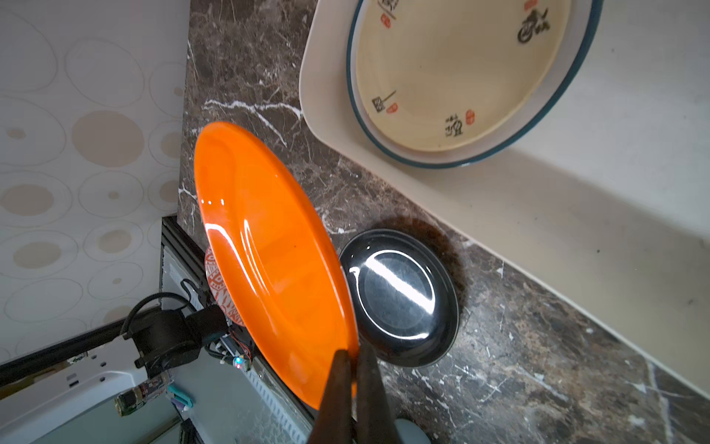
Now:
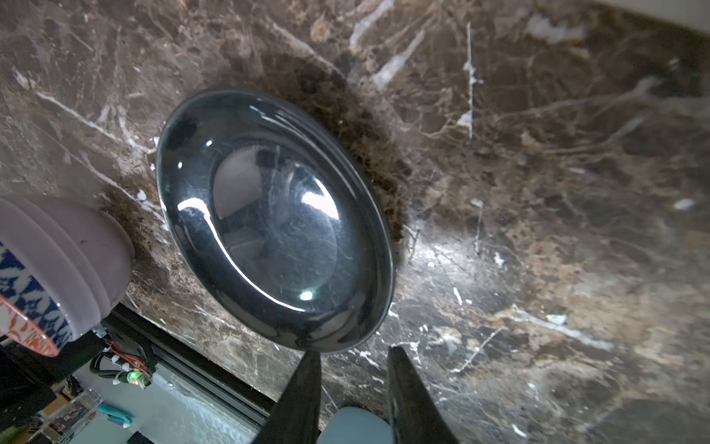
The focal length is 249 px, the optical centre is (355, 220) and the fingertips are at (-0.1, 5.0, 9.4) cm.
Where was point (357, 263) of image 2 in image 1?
[436, 320]
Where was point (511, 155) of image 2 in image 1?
[519, 290]
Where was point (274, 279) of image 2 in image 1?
[381, 314]
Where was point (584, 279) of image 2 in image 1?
[551, 356]
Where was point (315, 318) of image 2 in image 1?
[401, 345]
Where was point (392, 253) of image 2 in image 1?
[458, 320]
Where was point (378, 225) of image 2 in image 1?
[455, 306]
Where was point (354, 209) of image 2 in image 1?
[443, 293]
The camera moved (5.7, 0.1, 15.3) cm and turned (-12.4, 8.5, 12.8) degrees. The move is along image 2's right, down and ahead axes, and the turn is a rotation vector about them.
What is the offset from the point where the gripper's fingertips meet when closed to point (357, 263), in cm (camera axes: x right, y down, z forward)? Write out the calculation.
Same point in image 1: (436, 320)
Lens distortion: small
With the camera's turn undone = (436, 320) rotated by (12.4, -8.5, -12.8) degrees = (406, 245)
Disparity in x = 406 - 357 = 49 px
Pixels from centre = 406 - 355 = 51 px
Depth = (focal length * move right - pixels from centre * move ahead) / disparity = (249 * 5.7 - 51 * 15.3) / 49 = (1419.3 - 780.3) / 49 = 639 / 49 = 13.0 cm
Right of the camera ~ 0.1 cm
Down from the camera ~ 2.1 cm
From the fingertips = (right, down, depth) - fingertips = (0.1, 2.1, 13.0) - (-0.1, 5.0, 9.4) = (0.2, -2.9, 3.6) cm
Is that point where the fingertips would close? no
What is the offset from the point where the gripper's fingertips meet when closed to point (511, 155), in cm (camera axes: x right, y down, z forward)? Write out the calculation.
Same point in image 1: (519, 290)
Lens distortion: small, but non-square pixels can throw off triangulation
Estimated depth ~ 9.3 cm
Right of the camera = (x - centre x) * depth / focal length = (511 - 355) * 9.3 / 249 = 5.8 cm
Down from the camera = (y - centre y) * depth / focal length = (155 - 220) * 9.3 / 249 = -2.4 cm
From the fingertips = (right, down, depth) - fingertips = (5.8, -2.4, 9.3) - (-0.1, 5.0, 9.4) = (5.9, -7.4, -0.1) cm
Is that point where the fingertips would close? no
